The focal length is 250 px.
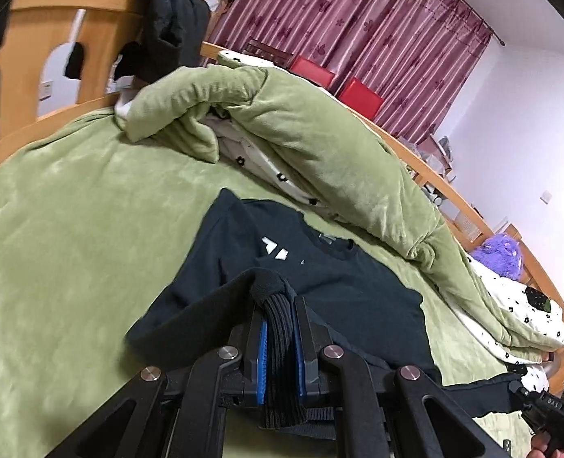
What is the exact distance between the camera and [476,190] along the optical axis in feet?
5.19

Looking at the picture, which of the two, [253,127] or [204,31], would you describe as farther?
[204,31]

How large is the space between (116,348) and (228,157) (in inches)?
21.41

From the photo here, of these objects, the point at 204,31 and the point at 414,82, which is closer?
the point at 204,31

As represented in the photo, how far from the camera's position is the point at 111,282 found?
0.25 metres

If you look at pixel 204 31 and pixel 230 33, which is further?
pixel 230 33

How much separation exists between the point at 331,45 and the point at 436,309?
2.11m

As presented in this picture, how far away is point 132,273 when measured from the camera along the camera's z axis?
278mm

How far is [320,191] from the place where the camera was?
23.26 inches

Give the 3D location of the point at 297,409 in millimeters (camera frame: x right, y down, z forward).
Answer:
(7, 74, 84)

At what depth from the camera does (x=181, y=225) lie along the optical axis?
0.39 metres

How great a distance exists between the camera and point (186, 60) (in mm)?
517

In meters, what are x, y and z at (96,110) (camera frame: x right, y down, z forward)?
(-0.487, -0.322, 0.473)

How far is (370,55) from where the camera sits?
5.646ft

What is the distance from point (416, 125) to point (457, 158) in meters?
0.52

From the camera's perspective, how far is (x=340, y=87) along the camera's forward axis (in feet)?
6.20

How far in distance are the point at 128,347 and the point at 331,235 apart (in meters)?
0.48

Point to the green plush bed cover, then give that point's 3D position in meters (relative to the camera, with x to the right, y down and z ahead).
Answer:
(62, 242), at (-0.298, 0.014, 0.243)
